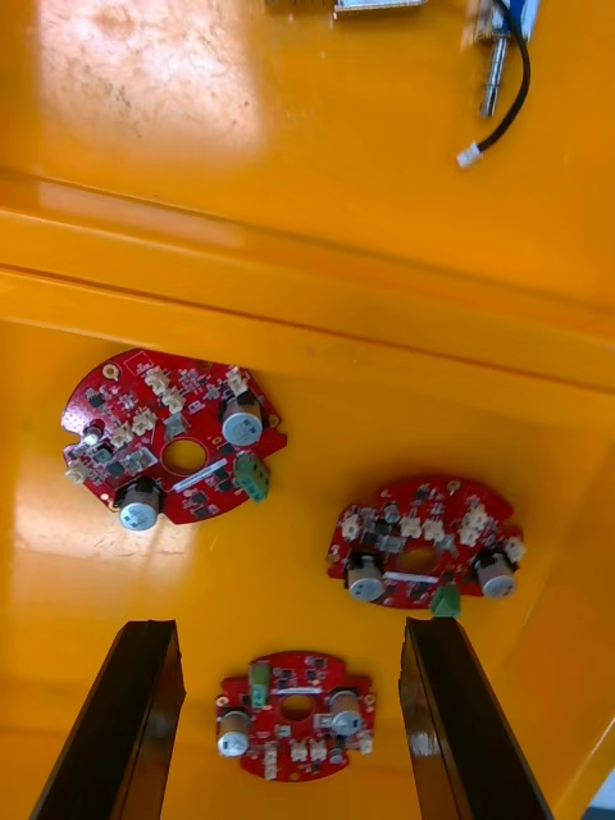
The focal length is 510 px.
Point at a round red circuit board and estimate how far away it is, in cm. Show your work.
Position in the image: (133, 411)
Endpoints: (63, 417), (266, 456)
Apparent size = √((266 - 63)² + (456 - 417)²) = 207 px
Actual size ≈ 8.7 cm
Distance from the camera = focal length × actual size / apparent size = 510 × 8.7 / 207 = 21.4 cm
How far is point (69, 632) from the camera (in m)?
0.269
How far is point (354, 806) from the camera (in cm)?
29.9
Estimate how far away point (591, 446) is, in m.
0.237
